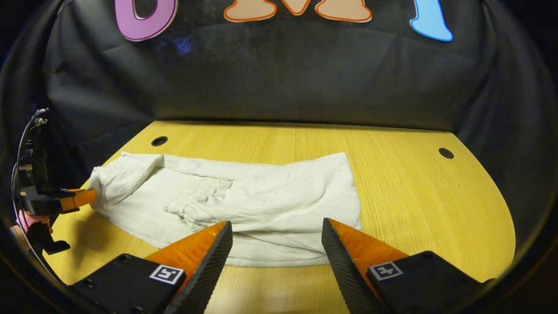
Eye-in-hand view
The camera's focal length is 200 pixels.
Where along the depth axis is point (139,68), counting from the camera?
(A) 0.647 meters (B) 1.055 meters (C) 0.397 meters
C

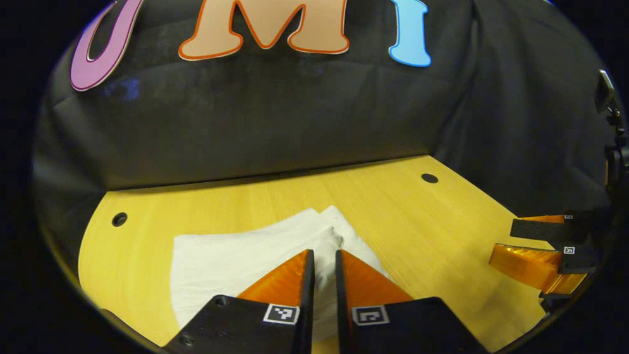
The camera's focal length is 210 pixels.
Where along the depth axis is point (441,210), counting from the camera?
(A) 0.253 meters (B) 0.379 meters (C) 0.567 meters (D) 0.169 meters
B

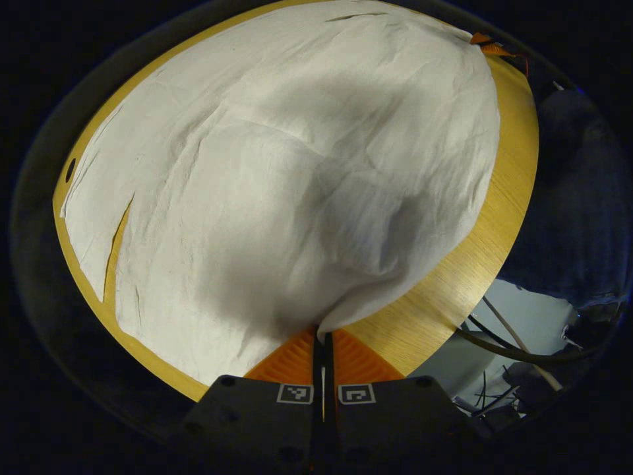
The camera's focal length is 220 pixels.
Where along the depth axis is point (241,167), counting from the camera?
(A) 0.243 meters (B) 0.125 meters
B

